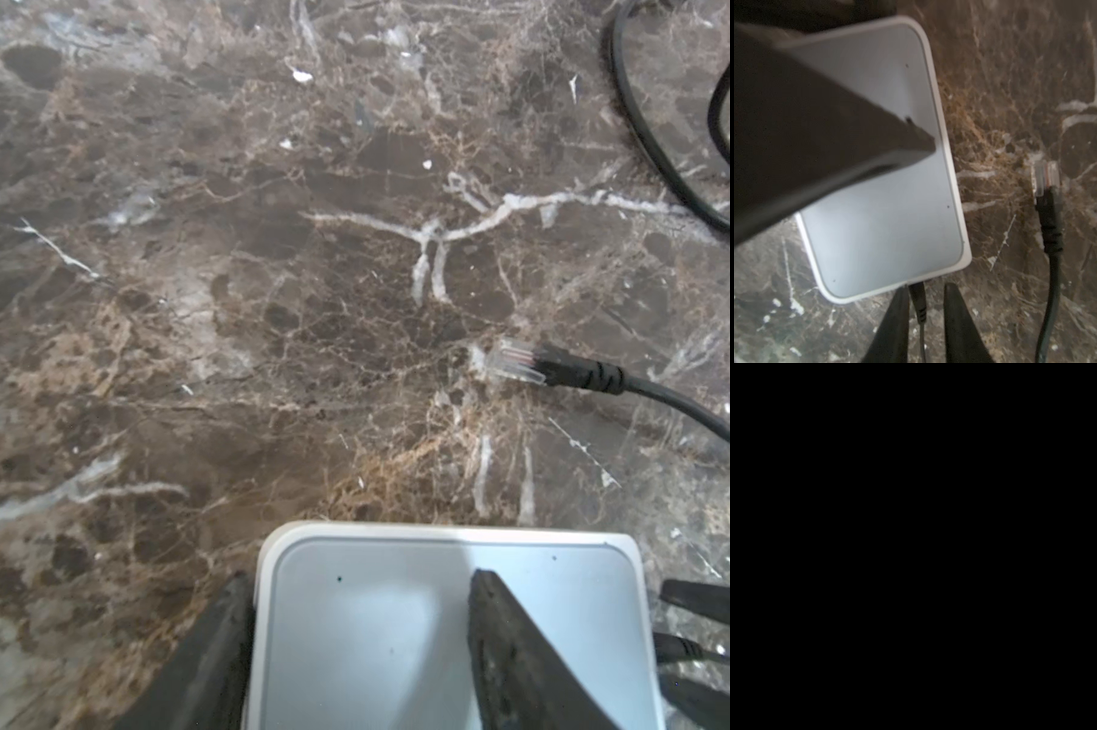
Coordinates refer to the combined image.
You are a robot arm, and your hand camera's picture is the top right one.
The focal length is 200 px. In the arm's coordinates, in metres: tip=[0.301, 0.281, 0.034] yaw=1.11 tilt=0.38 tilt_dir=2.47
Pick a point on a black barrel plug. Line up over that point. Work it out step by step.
Black barrel plug: at (917, 301)
Going straight down, the gripper lands at: (922, 280)
Offset right in the image ~ -0.002 m
Offset up in the image ~ -0.013 m
Image right, in the arm's axes = (cos(yaw), sin(yaw)) = (cos(1.11), sin(1.11)) = (0.445, 0.896)
Image up, in the arm's axes = (-sin(yaw), cos(yaw)) = (-0.896, 0.445)
Move = offset right * image right + offset up * image up = -0.002 * (0.445, 0.896) + (-0.013) * (-0.896, 0.445) = (0.011, -0.008) m
New position = tip + move = (0.301, 0.281) + (0.011, -0.008) = (0.312, 0.273) m
Distance to move = sqrt(0.011**2 + (-0.008)**2) = 0.014 m
Already lined up (within 0.02 m)? 0.014 < 0.02, so yes
